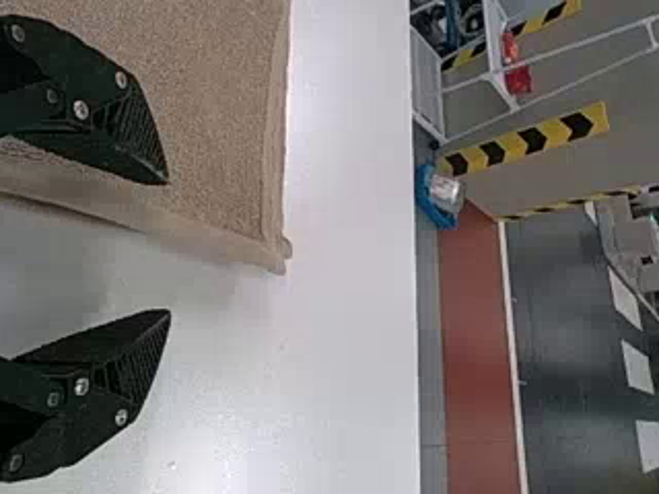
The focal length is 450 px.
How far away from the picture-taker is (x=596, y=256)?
5.497 metres

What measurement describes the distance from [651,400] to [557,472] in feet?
16.232

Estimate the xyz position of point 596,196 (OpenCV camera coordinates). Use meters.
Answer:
(1.501, -0.285, 2.506)

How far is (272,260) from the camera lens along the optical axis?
0.269 m

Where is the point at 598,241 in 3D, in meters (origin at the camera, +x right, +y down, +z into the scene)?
(3.538, -0.069, 5.867)

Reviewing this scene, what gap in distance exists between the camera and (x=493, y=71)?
1.846m

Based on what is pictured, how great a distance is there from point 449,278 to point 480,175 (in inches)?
22.97

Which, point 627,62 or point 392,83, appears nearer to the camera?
point 392,83

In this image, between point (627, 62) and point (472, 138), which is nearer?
point (627, 62)

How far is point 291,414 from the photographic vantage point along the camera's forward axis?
0.888ft

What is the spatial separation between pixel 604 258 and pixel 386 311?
668.4 centimetres

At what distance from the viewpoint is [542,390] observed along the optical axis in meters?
3.057

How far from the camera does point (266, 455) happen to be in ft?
0.825

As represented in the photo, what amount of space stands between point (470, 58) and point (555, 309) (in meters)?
2.274

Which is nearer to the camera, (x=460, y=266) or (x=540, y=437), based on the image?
(x=460, y=266)

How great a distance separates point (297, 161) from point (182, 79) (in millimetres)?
101

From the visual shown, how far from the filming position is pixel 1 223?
0.178 m

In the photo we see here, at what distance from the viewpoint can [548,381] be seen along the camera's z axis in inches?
125.70

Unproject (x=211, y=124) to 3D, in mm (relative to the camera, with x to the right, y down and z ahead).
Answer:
(-68, -70, 255)

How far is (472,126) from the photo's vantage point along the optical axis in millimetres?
2267

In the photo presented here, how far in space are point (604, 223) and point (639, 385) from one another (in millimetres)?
2270

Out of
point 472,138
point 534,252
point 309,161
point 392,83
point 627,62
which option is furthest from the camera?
point 534,252

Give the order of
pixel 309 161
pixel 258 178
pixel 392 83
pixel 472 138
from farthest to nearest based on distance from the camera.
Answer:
1. pixel 472 138
2. pixel 392 83
3. pixel 309 161
4. pixel 258 178
